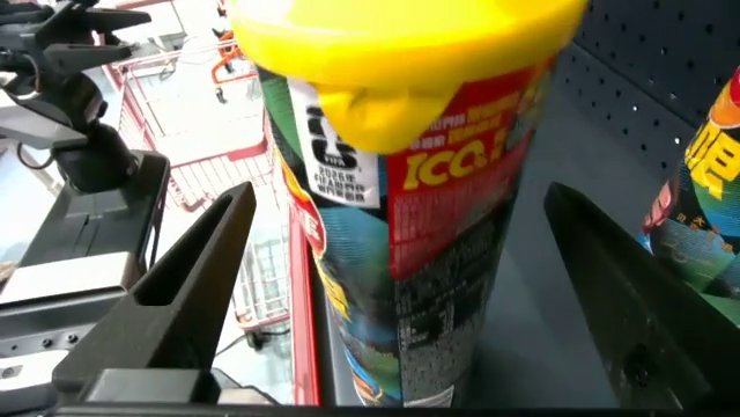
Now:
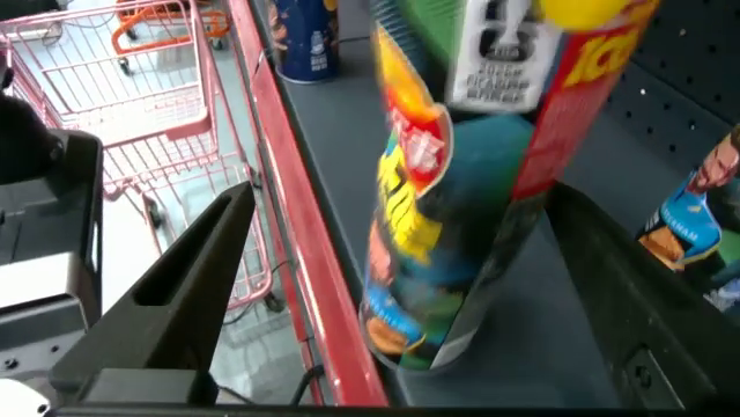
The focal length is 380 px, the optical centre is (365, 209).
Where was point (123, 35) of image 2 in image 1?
[220, 69]
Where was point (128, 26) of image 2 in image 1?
[226, 61]
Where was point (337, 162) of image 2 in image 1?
hidden
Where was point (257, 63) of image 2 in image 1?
hidden
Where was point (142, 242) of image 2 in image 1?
hidden
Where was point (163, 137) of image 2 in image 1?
[225, 158]
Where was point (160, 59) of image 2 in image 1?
[248, 88]
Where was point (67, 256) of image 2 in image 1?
[126, 255]
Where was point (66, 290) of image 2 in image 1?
[120, 283]
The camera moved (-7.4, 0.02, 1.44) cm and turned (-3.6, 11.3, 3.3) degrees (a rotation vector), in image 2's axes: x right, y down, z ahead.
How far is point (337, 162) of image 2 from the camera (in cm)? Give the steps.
Match in image 1: hidden, so can't triangulate
Depth: about 30.8 cm
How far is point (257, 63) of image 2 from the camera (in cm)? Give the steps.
Match in image 1: hidden, so can't triangulate
Depth: about 43.6 cm
